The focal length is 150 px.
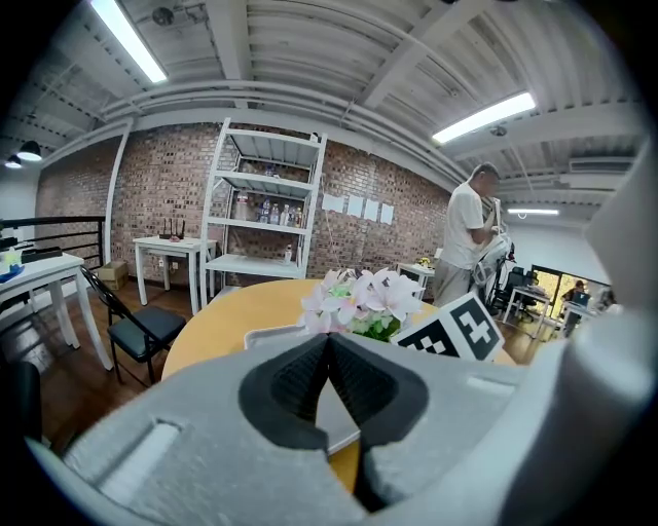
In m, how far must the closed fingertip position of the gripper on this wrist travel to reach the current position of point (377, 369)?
0.046

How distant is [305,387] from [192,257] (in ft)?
5.667

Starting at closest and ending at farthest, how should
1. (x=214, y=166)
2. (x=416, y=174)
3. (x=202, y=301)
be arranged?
(x=214, y=166) → (x=202, y=301) → (x=416, y=174)

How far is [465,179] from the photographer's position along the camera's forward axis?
2.436 m

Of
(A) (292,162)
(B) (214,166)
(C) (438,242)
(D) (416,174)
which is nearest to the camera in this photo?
(B) (214,166)

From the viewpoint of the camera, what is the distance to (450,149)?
203.2cm

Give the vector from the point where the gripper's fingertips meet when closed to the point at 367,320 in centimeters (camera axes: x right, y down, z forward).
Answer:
(3.5, 1.5, 6.0)

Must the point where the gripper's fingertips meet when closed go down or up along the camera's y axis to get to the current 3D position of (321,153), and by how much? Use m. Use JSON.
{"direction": "up", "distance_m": 1.079}

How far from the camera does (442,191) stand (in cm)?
268.1

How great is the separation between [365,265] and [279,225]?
152.9 cm

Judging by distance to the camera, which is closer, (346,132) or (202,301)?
(202,301)

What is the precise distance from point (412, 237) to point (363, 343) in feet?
9.903

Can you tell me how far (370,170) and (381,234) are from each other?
3.412 feet

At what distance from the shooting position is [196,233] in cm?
166.6

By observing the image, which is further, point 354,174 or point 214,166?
point 354,174

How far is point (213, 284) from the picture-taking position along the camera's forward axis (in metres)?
1.751

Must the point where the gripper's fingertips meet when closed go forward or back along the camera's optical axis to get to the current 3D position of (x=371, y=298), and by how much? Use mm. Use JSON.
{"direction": "forward", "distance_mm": 66}

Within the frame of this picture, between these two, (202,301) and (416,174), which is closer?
(202,301)

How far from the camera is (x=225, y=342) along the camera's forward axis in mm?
278

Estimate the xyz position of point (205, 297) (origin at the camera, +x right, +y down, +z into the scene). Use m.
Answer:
(-1.223, 0.357, 1.260)

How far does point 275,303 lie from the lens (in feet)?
1.688

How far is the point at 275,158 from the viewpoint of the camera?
5.540 feet

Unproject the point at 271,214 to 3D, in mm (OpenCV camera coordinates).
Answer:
(-547, -443, 1378)

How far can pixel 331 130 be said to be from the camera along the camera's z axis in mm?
1874

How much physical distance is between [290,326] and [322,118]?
2.617 meters

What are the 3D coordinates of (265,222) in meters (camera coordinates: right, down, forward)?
(-0.609, -0.368, 1.387)

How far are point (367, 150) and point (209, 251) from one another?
2.676 meters
